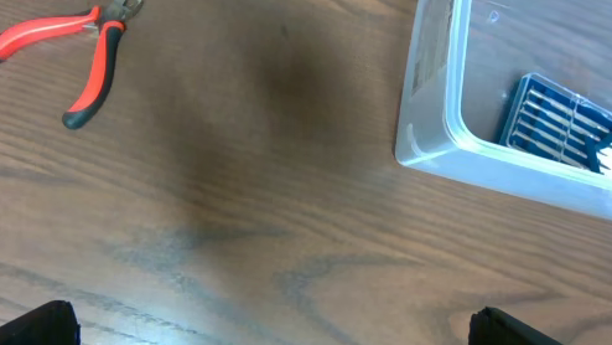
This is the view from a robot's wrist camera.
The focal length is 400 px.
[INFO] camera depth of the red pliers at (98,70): 10.5 inches
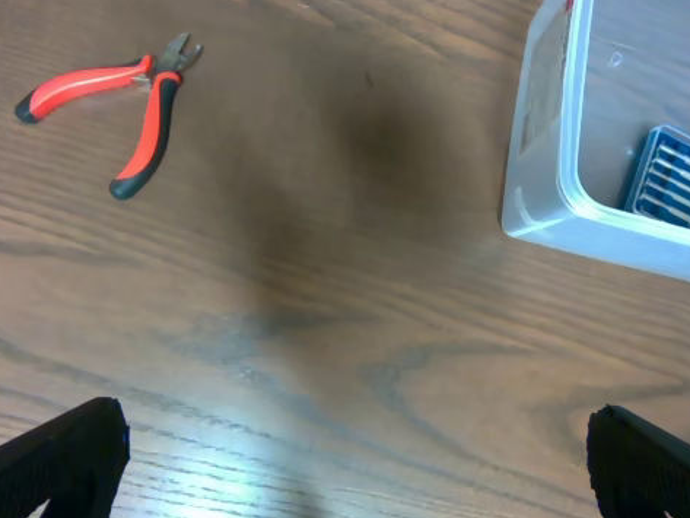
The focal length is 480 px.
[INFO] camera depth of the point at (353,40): 12.3 inches
